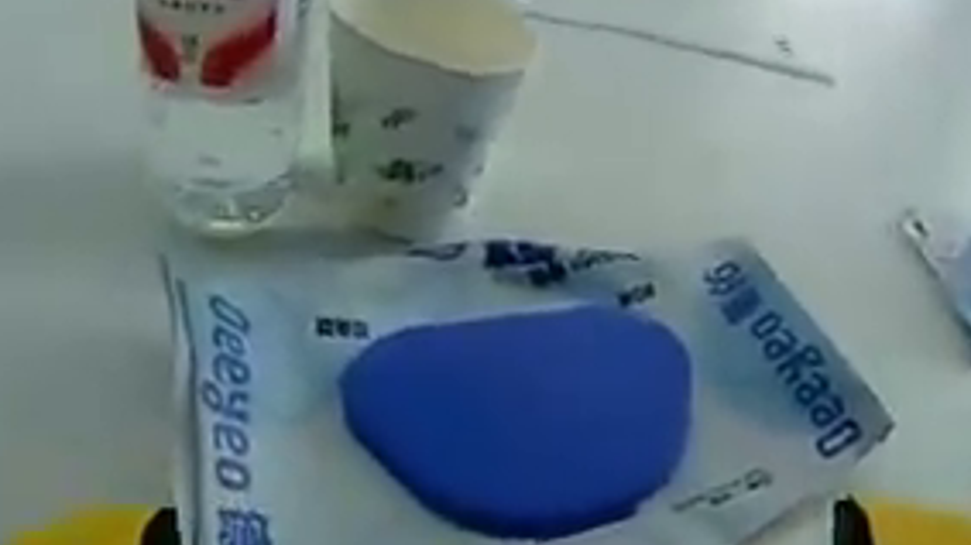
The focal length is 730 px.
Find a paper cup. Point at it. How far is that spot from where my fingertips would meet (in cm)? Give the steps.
Where the fingertips would meet: pixel (492, 473), depth ≈ 12.4 cm
Paper cup: pixel (396, 169), depth ≈ 23.6 cm
Forward = object depth − fingertip depth = 23.6 − 12.4 = 11.2 cm
Right of the fingertips ≈ -3.4 cm
Down from the fingertips ≈ -5.9 cm
Straight-line distance = √(forward² + right² + down²) = √(11.2² + (-3.4)² + (-5.9)²) = 13.1 cm
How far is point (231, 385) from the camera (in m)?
0.177
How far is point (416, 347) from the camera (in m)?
0.214
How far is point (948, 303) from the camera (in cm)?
31.3
